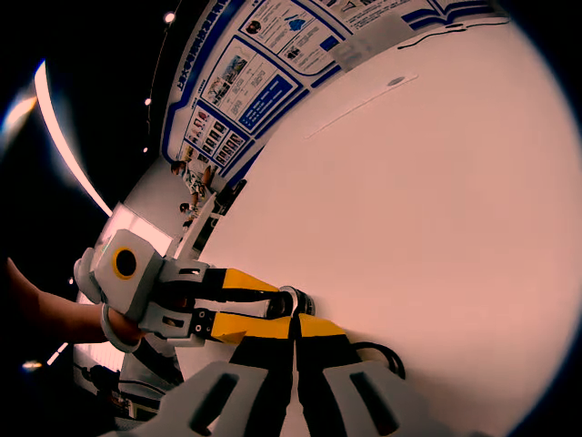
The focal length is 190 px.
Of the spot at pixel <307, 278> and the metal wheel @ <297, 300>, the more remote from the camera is the spot at pixel <307, 278>.
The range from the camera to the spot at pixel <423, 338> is 6.9 centimeters.
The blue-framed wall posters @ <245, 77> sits 175.4 centimeters from the camera.
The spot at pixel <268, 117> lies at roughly 223.6 centimeters from the camera.
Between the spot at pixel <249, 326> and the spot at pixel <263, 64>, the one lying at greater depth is the spot at pixel <263, 64>.
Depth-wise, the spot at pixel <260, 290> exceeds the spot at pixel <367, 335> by 4.7 centimeters.
